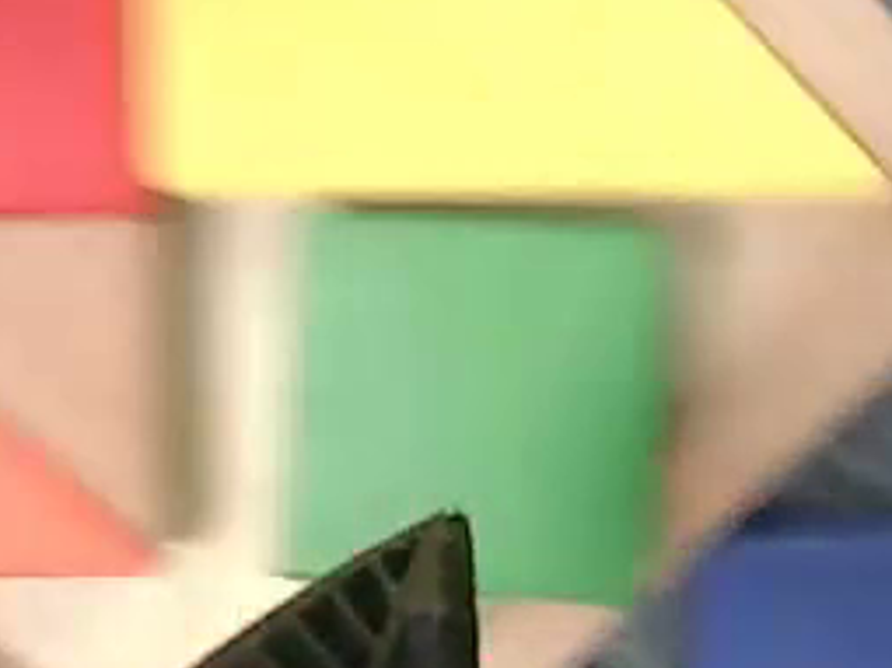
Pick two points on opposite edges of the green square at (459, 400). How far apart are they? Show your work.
True span ≈ 3.7 cm
Edges: (291, 390), (665, 414)
Span in pixels = √((665 - 291)² + (414 - 390)²) = 375 px
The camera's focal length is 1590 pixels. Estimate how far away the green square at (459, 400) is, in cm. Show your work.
Distance = focal length × true span / span in pixels = 1590 × 3.7 / 375 = 15.7 cm
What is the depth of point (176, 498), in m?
0.161
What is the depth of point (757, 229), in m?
0.163
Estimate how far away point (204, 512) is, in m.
0.168
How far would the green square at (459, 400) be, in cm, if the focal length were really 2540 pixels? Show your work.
Distance = focal length × true span / span in pixels = 2540 × 3.7 / 375 = 25.1 cm
